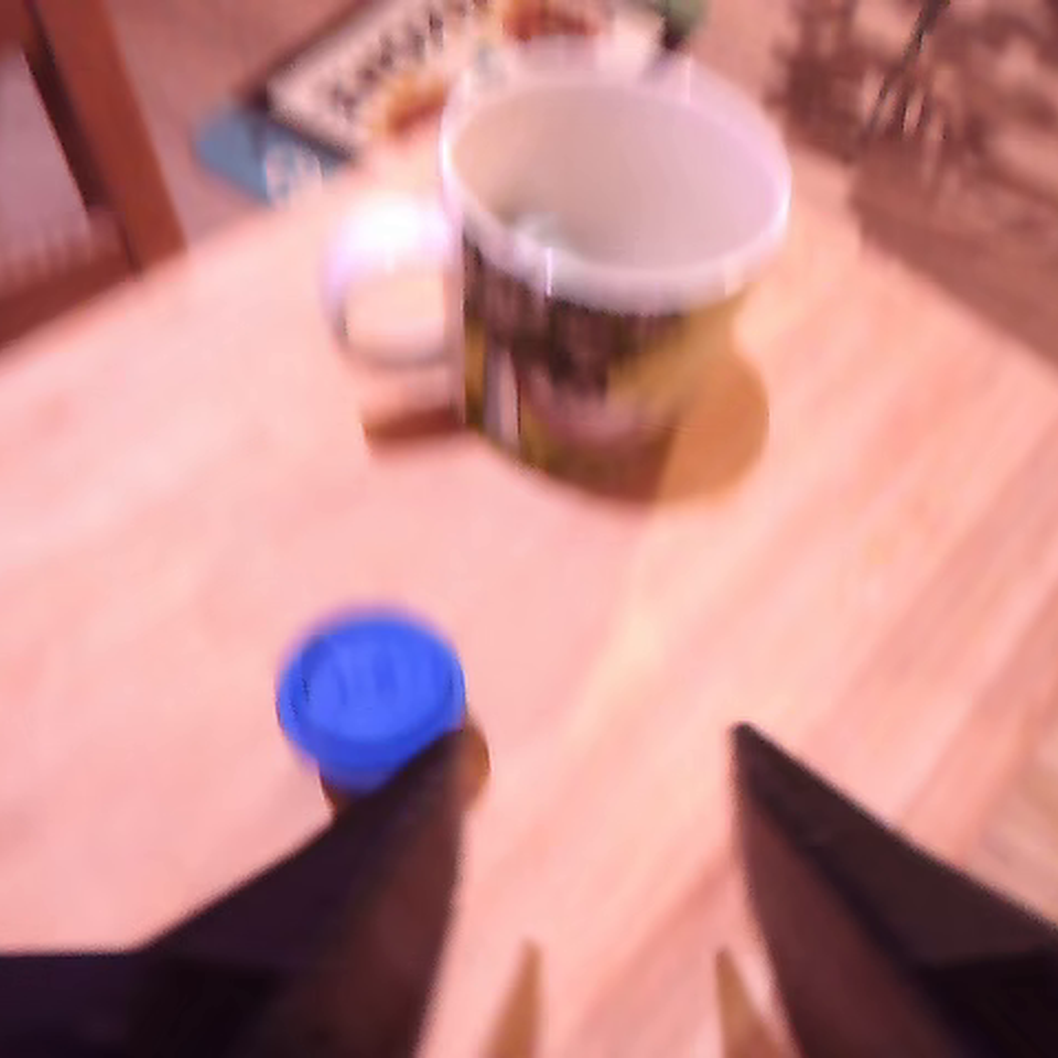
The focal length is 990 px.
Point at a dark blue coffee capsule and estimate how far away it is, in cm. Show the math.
Location: (369, 695)
Endpoints: (296, 745), (442, 638)
Apparent size = √((442 - 296)² + (745 - 638)²) = 181 px
True size ≈ 3.4 cm
Distance = focal length · true size / apparent size = 990 · 3.4 / 181 = 18.6 cm
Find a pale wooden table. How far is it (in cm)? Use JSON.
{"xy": [89, 664], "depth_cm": 22.4}
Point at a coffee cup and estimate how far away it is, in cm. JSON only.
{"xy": [605, 245], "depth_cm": 27.8}
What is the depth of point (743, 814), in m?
0.117
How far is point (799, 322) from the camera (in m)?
0.314
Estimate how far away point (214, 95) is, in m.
1.347
